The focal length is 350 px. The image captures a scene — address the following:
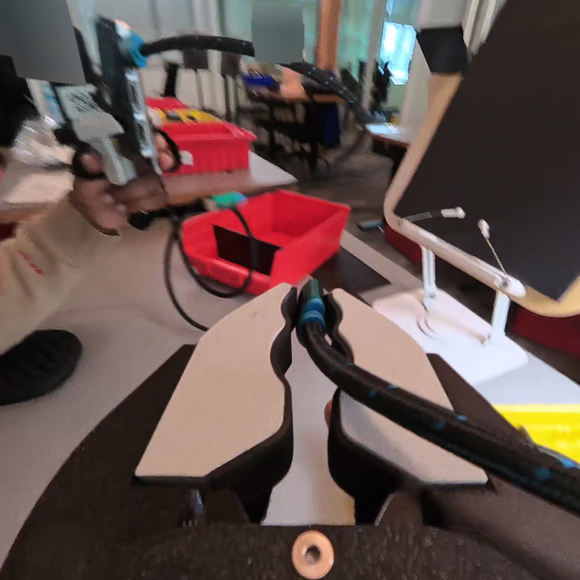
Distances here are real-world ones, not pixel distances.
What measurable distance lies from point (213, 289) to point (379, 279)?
0.334 m

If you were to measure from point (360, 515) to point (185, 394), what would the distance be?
0.321 metres

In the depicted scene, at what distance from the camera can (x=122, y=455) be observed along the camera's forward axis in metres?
0.067

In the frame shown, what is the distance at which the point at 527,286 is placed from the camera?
38.3cm

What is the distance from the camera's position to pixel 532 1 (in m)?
0.436

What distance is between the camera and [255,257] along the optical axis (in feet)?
2.273

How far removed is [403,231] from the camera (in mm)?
532

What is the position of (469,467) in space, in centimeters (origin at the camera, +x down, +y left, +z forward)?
(3.4, -3.4, 6.1)

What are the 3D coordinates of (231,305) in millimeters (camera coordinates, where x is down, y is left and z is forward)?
(31, 99, 624)

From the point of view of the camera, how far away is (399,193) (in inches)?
22.24

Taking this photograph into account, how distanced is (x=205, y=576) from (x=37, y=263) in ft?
1.661

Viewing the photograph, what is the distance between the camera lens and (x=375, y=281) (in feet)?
2.316

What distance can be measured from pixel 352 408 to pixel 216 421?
0.098 ft

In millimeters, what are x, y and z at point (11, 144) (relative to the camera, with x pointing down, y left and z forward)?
(-1069, 2053, 2842)

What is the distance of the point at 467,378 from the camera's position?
1.550 ft

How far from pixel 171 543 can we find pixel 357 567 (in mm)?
27

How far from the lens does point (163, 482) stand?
0.062 meters
